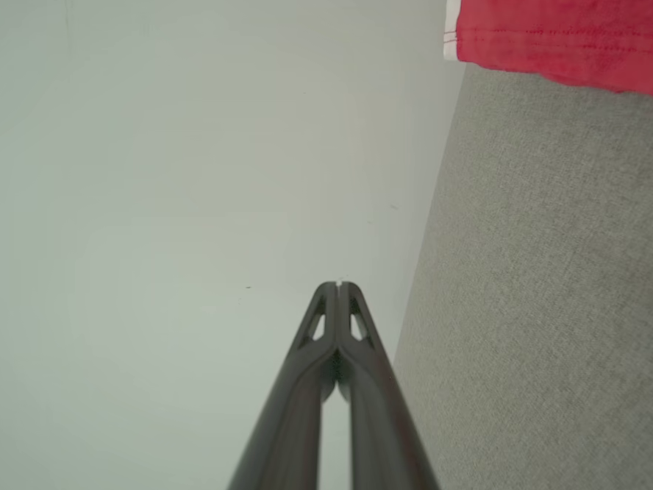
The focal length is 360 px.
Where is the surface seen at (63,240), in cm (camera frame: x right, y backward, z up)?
(-32.1, -45.1, 0.6)

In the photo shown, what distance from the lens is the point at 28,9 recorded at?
38.4 centimetres

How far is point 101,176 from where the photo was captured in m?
0.424

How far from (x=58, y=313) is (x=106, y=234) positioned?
5.56 inches

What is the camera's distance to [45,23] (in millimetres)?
386

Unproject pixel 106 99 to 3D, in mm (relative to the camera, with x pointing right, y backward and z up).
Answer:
(-241, -401, 159)

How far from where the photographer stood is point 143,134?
410mm

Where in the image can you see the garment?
[600, 34]

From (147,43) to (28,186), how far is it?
0.737 feet

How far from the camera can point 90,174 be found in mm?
425

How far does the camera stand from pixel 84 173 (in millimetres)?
426

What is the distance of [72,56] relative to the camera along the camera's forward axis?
0.392 m

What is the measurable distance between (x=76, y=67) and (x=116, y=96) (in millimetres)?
54

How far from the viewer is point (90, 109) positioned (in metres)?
0.406
